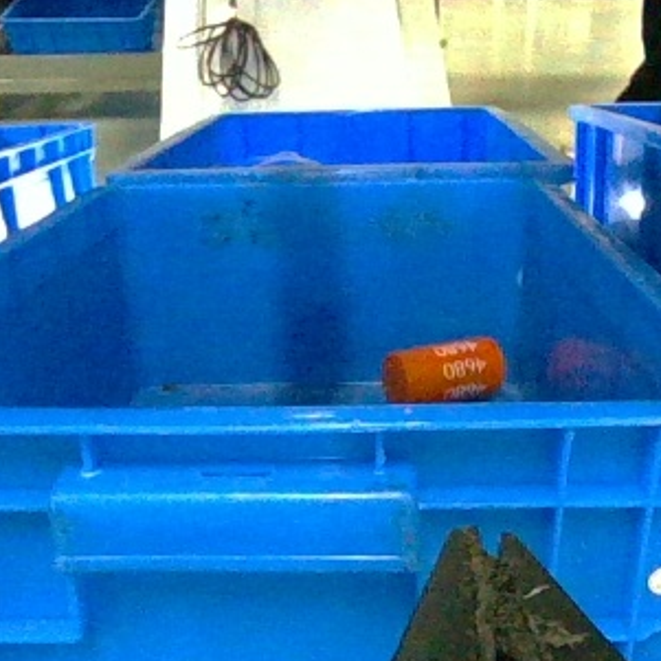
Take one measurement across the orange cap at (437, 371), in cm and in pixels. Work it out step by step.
Physical size ≈ 8.7 cm
Edges: (382, 374), (505, 368)
Apparent size = √((505 - 382)² + (374 - 368)²) = 123 px
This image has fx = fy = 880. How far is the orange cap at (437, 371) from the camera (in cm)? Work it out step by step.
Depth = focal length × physical size / apparent size = 880 × 8.7 / 123 = 62.2 cm
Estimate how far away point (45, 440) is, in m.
0.254
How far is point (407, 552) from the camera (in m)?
0.247
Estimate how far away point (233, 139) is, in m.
1.083
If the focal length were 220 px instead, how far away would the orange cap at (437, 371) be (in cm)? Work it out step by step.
Depth = focal length × physical size / apparent size = 220 × 8.7 / 123 = 15.6 cm
